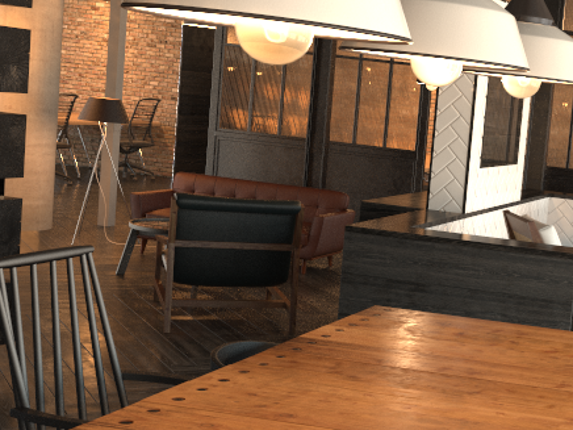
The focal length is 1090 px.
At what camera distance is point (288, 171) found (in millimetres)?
11406

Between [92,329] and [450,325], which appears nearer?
[92,329]

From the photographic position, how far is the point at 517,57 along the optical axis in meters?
2.03

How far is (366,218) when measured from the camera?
22.0ft

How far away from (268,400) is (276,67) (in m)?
9.03

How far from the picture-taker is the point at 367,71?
1098 cm

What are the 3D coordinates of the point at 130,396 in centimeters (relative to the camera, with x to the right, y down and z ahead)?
(-65, 82, 543)

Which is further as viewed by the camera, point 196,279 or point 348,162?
point 348,162

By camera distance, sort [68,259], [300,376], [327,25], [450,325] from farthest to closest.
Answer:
[450,325] > [68,259] > [300,376] > [327,25]

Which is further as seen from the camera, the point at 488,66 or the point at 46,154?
the point at 46,154

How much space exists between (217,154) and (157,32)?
4.95 meters

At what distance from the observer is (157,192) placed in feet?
31.8

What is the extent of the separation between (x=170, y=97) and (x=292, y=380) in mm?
13697

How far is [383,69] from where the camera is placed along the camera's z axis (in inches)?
430

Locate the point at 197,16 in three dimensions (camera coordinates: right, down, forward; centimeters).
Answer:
(-11, -28, 168)

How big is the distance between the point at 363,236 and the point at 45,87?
5473 millimetres

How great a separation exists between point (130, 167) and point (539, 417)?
13.3 meters

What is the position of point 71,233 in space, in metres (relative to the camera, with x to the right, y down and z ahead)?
(-1.70, 0.16, 10.40)

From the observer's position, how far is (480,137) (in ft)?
21.5

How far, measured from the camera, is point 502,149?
7.06 metres

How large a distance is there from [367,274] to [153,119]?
10.5 m

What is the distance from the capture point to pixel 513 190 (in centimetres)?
740

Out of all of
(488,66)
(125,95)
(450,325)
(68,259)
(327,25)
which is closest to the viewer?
(327,25)
